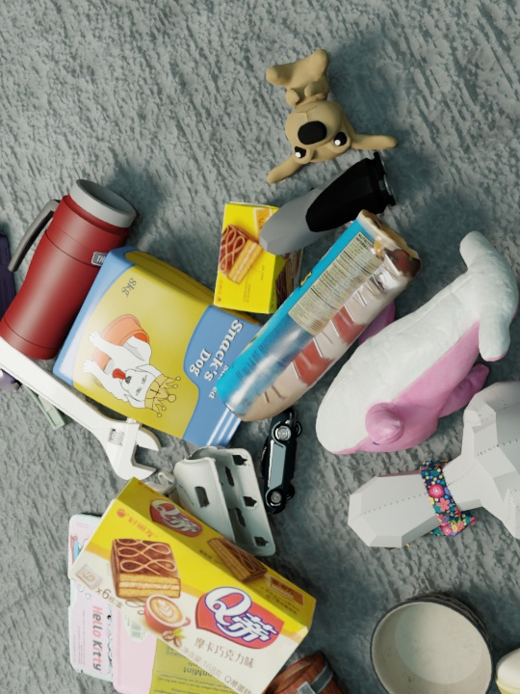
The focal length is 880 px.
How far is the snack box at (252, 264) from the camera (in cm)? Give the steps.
Edge pixels: (257, 203), (258, 314)
True size across the view: about 11.3 cm
Size in pixels = sqrt((258 - 257)^2 + (314 - 203)^2) = 111 px
Distance = focal length * true size / size in pixels = 880 * 11.3 / 111 = 89.6 cm
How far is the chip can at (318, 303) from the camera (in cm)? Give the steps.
Edge pixels: (396, 234), (239, 418)
True size across the view: about 23.5 cm
Size in pixels = sqrt((396 - 239)^2 + (418 - 234)^2) = 242 px
Distance = focal length * true size / size in pixels = 880 * 23.5 / 242 = 85.5 cm
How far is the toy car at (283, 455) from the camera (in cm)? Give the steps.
Edge pixels: (284, 410), (273, 514)
True size across the view: about 11.1 cm
Size in pixels = sqrt((284 - 273)^2 + (514 - 410)^2) = 105 px
Distance = focal length * true size / size in pixels = 880 * 11.1 / 105 = 93.0 cm
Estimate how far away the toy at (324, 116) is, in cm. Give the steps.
Edge pixels: (266, 180), (397, 141)
True size across the view: about 13.4 cm
Size in pixels = sqrt((397 - 266)^2 + (180 - 141)^2) = 137 px
Distance = focal length * true size / size in pixels = 880 * 13.4 / 137 = 86.1 cm
